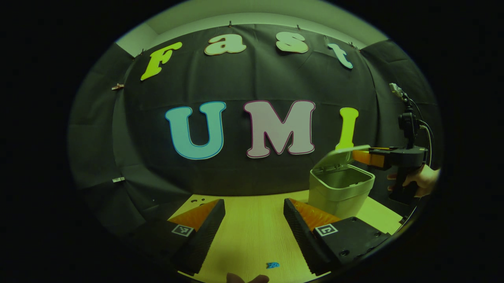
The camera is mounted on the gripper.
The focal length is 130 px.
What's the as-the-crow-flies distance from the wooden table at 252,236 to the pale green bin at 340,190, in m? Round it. 0.39 m
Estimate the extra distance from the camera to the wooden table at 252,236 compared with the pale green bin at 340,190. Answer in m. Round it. 0.12 m
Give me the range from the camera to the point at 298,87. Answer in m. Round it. 0.56 m
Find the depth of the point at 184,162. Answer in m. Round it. 0.60 m
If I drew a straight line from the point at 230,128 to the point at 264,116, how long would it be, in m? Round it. 0.17 m
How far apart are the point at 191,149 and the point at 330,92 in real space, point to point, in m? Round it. 0.84 m
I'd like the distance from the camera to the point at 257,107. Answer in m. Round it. 0.56 m
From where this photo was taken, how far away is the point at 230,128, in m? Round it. 0.58 m
